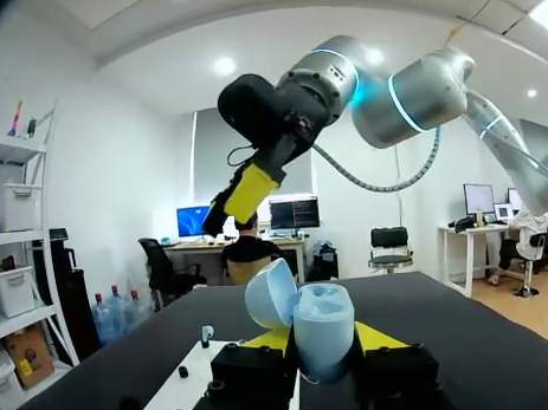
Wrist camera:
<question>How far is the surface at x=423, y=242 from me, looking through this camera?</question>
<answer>about 2.368 meters</answer>
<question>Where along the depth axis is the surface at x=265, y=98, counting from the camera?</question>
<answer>about 0.236 meters</answer>
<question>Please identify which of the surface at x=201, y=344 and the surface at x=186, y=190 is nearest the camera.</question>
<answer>the surface at x=201, y=344</answer>
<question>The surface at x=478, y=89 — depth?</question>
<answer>about 2.001 meters</answer>
